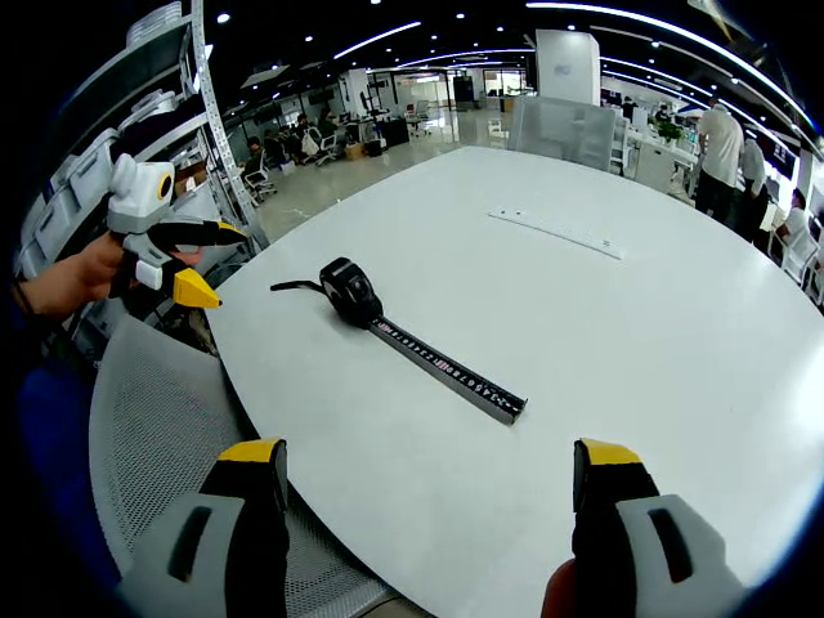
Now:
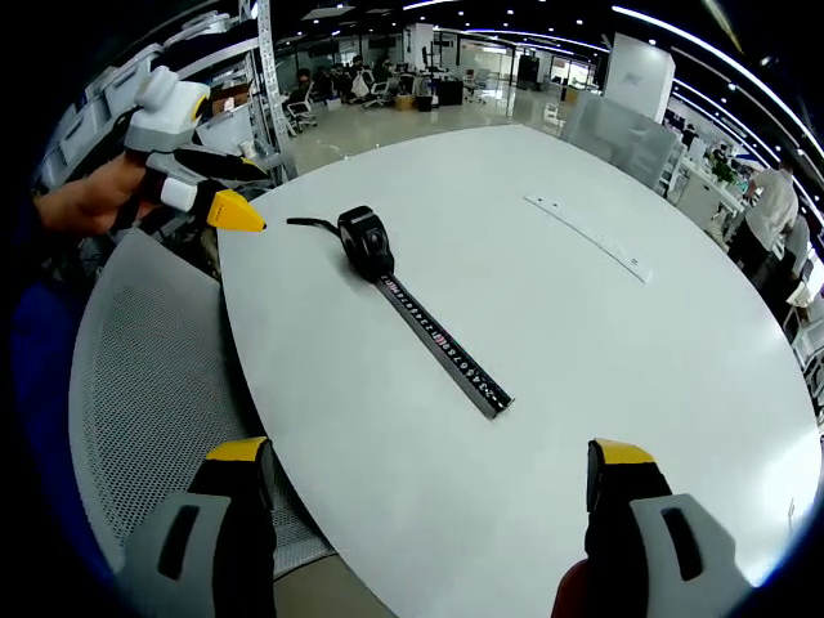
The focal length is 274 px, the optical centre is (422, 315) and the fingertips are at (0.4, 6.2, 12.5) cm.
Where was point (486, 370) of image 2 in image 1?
[493, 381]
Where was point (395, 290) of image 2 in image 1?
[389, 330]
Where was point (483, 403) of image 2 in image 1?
[498, 412]
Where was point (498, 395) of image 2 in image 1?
[511, 401]
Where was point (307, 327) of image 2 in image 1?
[312, 383]
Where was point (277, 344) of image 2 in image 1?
[287, 404]
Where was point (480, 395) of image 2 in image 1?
[494, 406]
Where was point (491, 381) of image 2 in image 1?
[500, 390]
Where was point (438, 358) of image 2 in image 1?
[445, 383]
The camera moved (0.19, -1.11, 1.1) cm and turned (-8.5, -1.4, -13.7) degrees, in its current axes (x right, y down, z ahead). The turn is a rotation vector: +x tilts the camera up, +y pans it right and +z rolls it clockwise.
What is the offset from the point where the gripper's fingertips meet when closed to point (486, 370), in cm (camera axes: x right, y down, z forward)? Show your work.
In image 1: (493, 381)
Lens distortion: too large to triangulate
Estimated depth ≈ 28.1 cm
Right of the camera ≈ 6.8 cm
Down from the camera ≈ 5.8 cm
From the fingertips = (right, down, depth) − fingertips = (6.8, 5.8, 28.1) − (0.4, 6.2, 12.5) = (6.4, -0.4, 15.6) cm
Between the fingers? no
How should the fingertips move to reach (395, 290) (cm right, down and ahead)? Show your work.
In image 1: (389, 330)
Lens distortion: small
Without the rotation = (389, 330) rotated by (8.5, 1.4, 13.7) degrees = (398, 282)
Parallax in y = 282 − 290 = -8 px, too small to triangulate
Estimated depth ≈ 33.6 cm
Right of the camera ≈ -3.2 cm
Down from the camera ≈ -3.2 cm
From the fingertips = (right, down, depth) − fingertips = (-3.2, -3.2, 33.6) − (0.4, 6.2, 12.5) = (-3.6, -9.4, 21.1) cm
Between the fingers? no
